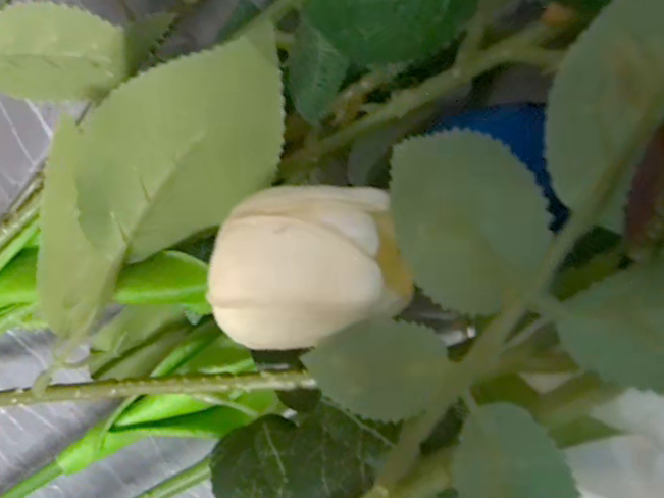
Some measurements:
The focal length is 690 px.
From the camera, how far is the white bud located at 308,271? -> roughly 14.1 cm
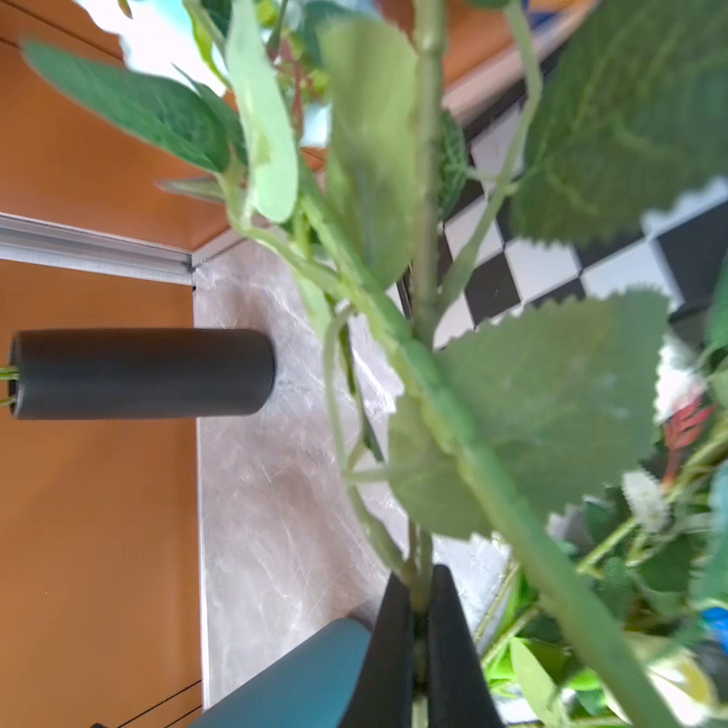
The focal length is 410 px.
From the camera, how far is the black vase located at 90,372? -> roughly 34.6 cm
